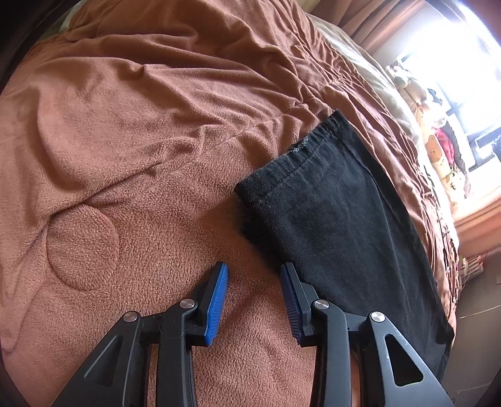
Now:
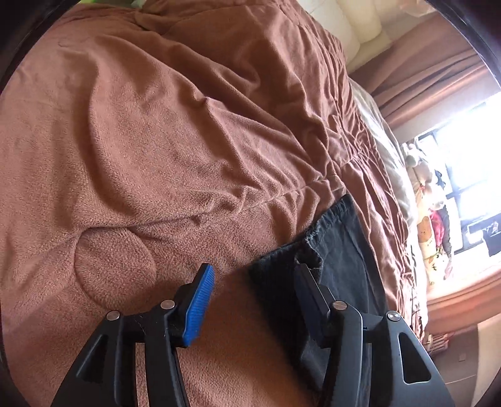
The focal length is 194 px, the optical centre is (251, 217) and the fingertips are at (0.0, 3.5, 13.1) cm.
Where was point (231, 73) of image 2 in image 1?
[164, 36]
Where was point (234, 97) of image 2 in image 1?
[174, 55]
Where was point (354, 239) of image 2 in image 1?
[356, 154]
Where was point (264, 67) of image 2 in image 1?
[196, 20]
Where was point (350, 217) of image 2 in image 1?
[346, 131]
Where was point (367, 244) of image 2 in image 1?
[375, 160]
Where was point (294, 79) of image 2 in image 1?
[232, 18]
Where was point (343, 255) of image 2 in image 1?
[349, 169]
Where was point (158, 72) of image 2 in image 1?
[93, 66]
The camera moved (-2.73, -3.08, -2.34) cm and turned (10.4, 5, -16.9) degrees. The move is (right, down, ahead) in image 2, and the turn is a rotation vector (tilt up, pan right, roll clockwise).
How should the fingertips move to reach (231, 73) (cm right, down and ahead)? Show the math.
Match in image 1: (164, 36)
Lens distortion: too large to triangulate
Depth by eye: about 18.3 cm
Right of the camera: about -2.4 cm
Down from the camera: about -17.2 cm
Offset = (right, down, depth) - fingertips = (-2.4, -17.2, 18.3) - (0.0, 3.5, 13.1) = (-2.4, -20.7, 5.2) cm
Between the fingers? no
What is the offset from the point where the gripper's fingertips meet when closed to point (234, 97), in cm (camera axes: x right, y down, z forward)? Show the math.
Match in image 1: (174, 55)
Lens distortion: too large to triangulate
Depth by eye: about 19.3 cm
Right of the camera: about -1.9 cm
Down from the camera: about -13.9 cm
Offset = (right, down, depth) - fingertips = (-1.9, -13.9, 19.3) - (0.0, 3.5, 13.1) = (-1.9, -17.4, 6.2) cm
Between the fingers? no
